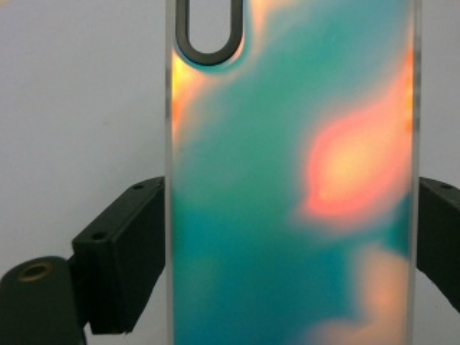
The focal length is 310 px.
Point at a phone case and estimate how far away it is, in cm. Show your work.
Position in the image: (292, 104)
Edge pixels: (167, 172), (414, 172)
Size in the image = 414 − 167 = 247 px
Real size ≈ 6.2 cm
Distance from the camera = focal length × real size ÷ size in the image = 310 × 6.2 ÷ 247 = 7.8 cm
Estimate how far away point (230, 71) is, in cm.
7.6
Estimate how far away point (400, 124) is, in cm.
7.6
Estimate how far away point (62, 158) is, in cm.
18.6
